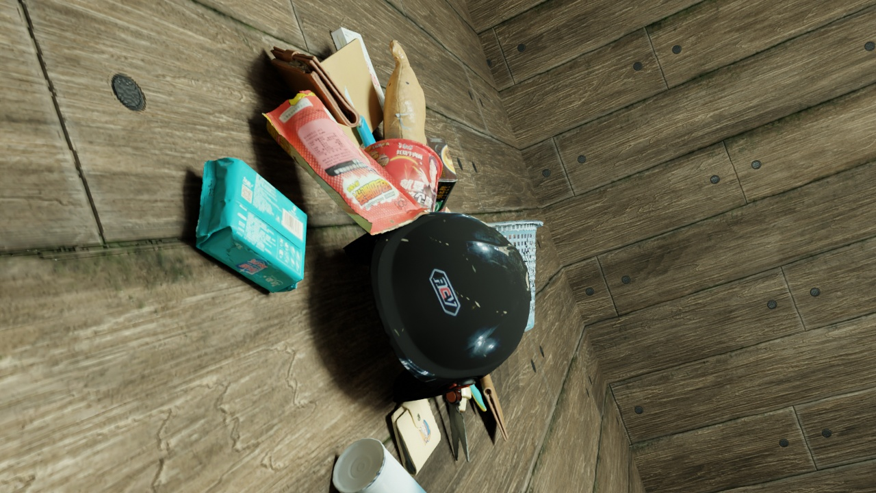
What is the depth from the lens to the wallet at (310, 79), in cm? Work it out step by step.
Edge pixels: (288, 49), (347, 126)
Real span parallel to the image plane ≈ 12.9 cm
Apparent span = √((347 − 288)² + (126 − 49)²) = 97 px
Focal length ≈ 630 px
Depth = focal length × real span / apparent span = 630 × 12.9 / 97 = 83.8 cm
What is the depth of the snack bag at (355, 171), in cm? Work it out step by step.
Edge pixels: (282, 104), (399, 227)
Real span parallel to the image plane ≈ 20.6 cm
Apparent span = √((399 − 282)² + (227 − 104)²) = 170 px
Depth = focal length × real span / apparent span = 630 × 20.6 / 170 = 76.3 cm
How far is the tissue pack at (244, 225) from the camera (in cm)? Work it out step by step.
Edge pixels: (206, 162), (295, 288)
Real span parallel to the image plane ≈ 15.6 cm
Apparent span = √((295 − 206)² + (288 − 162)²) = 154 px
Depth = focal length × real span / apparent span = 630 × 15.6 / 154 = 63.8 cm
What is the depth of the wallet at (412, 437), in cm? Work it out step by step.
Edge pixels: (400, 404), (420, 470)
Real span parallel to the image plane ≈ 9.3 cm
Apparent span = √((420 − 400)² + (470 − 404)²) = 69 px
Depth = focal length × real span / apparent span = 630 × 9.3 / 69 = 84.9 cm
